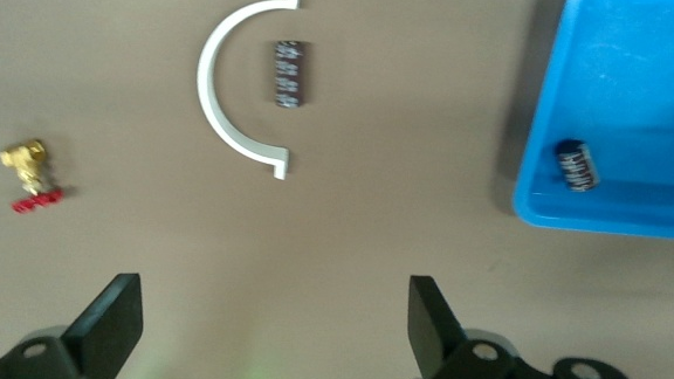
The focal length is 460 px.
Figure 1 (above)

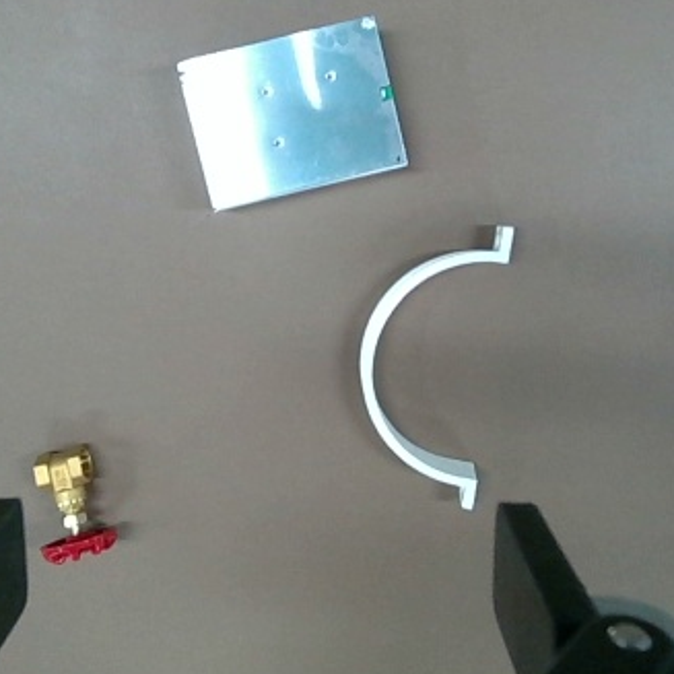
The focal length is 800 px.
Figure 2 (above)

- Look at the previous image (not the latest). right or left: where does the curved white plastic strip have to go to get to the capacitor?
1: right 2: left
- 1
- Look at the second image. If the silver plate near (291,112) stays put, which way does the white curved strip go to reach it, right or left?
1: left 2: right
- 1
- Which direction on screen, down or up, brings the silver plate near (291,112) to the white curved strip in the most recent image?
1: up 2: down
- 2
